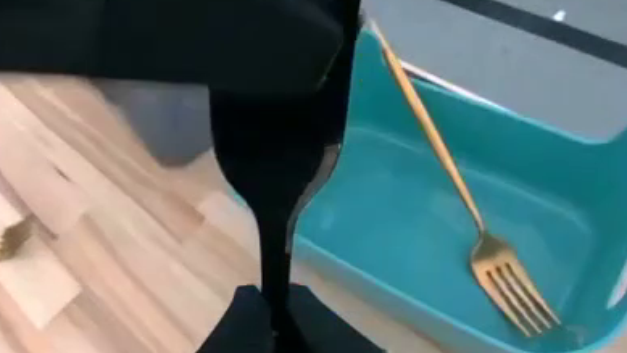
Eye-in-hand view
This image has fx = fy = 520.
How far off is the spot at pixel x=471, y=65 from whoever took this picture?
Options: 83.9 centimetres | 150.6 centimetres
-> 150.6 centimetres
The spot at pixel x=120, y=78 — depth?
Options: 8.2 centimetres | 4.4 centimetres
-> 8.2 centimetres
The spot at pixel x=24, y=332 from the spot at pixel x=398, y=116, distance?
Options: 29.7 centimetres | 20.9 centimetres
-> 29.7 centimetres
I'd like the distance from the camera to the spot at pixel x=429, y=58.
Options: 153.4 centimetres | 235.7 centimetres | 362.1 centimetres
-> 153.4 centimetres
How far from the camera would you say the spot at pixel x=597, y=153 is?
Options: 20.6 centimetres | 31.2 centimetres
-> 31.2 centimetres
